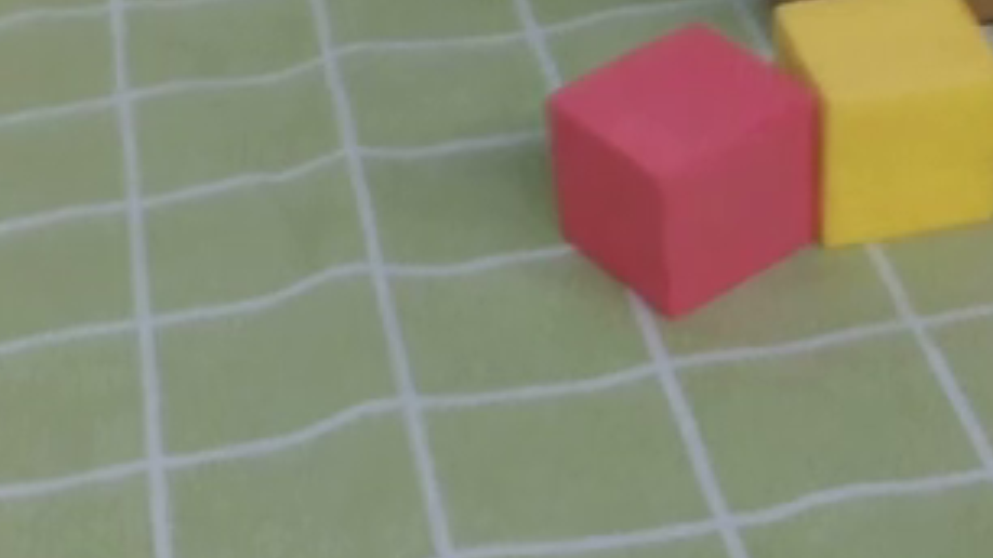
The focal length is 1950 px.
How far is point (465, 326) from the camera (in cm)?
40.7
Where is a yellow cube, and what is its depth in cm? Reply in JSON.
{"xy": [903, 66], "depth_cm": 40.0}
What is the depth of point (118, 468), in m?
0.384
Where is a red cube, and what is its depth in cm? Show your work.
Pixel: (686, 147)
Opposite edges: (562, 231), (815, 105)
Span in pixels = sqrt((815 - 562)^2 + (231 - 105)^2) = 283 px
True span: about 6.1 cm
Depth = focal length * true span / span in pixels = 1950 * 6.1 / 283 = 42.0 cm
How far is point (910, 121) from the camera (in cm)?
39.9
